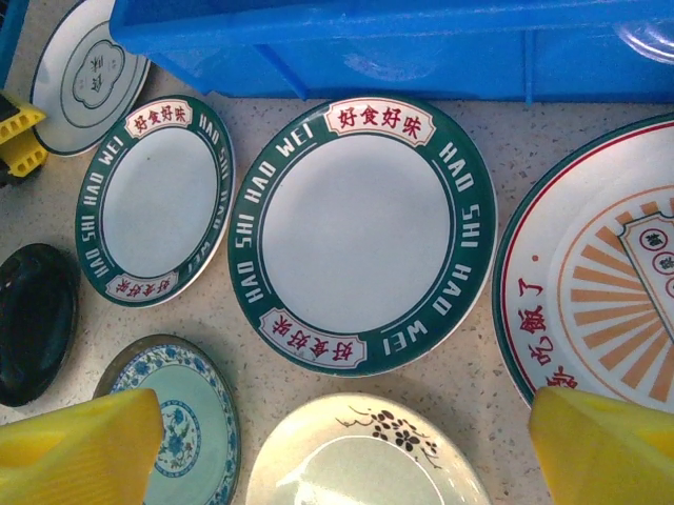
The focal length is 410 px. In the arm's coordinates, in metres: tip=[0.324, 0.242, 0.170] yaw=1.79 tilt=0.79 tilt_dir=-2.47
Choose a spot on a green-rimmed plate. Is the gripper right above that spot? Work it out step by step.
Green-rimmed plate: pixel (583, 276)
Spot straight below the gripper: (457, 375)
Offset right in the image ~ 0.069 m
Offset up in the image ~ 0.050 m
Image right, in the arm's axes = (cos(yaw), sin(yaw)) = (cos(1.79), sin(1.79)) = (-0.217, 0.976)
Image up, in the arm's axes = (-sin(yaw), cos(yaw)) = (-0.976, -0.217)
Move = offset right * image right + offset up * image up = 0.069 * (-0.217, 0.976) + 0.050 * (-0.976, -0.217) = (-0.064, 0.056) m
New position = tip + move = (0.324, 0.242) + (-0.064, 0.056) = (0.260, 0.298) m
Distance to move = sqrt((-0.064)**2 + 0.056**2) = 0.085 m
Lined up (within 0.02 m)? 0.085 >= 0.02, so no
